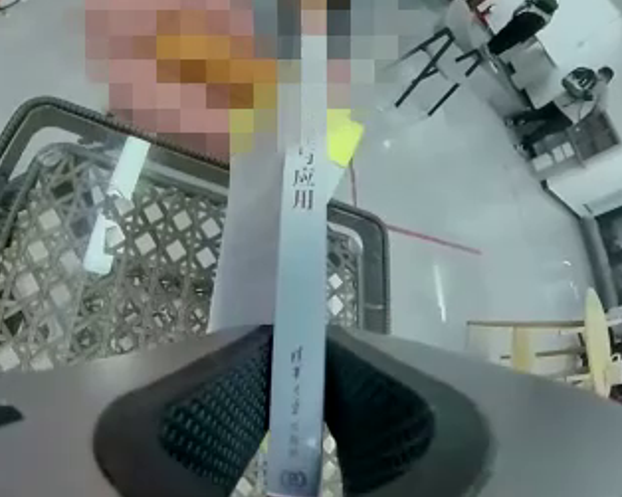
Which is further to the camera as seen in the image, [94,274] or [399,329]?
[399,329]

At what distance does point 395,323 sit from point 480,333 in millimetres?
810

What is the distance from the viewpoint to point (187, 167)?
0.390 meters

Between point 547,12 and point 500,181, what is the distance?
122.52 inches

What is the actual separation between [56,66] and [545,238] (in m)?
4.456

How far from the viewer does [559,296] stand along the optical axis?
292.0 cm

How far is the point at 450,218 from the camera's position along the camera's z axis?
1.986m

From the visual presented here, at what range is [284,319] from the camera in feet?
0.331

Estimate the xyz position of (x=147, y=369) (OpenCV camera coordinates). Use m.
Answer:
(-0.041, 0.032, 0.072)

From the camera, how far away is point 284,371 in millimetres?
97

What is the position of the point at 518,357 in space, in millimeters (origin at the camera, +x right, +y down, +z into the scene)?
(1158, 662, 1530)

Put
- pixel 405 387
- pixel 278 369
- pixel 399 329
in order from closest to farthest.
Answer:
pixel 405 387 → pixel 278 369 → pixel 399 329

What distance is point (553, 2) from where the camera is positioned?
9.031 ft

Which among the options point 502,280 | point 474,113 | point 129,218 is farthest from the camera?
point 474,113

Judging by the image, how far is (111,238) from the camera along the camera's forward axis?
0.325 meters

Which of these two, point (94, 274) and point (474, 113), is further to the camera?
point (474, 113)

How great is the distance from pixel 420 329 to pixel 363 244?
4.024ft

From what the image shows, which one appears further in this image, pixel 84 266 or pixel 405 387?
pixel 84 266

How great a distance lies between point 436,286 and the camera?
67.80 inches

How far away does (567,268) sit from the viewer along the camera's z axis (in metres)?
3.313

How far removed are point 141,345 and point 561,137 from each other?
15.749ft

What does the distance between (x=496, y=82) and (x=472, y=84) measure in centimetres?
41.1

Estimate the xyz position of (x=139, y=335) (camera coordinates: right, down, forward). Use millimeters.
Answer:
(-197, 108, 326)
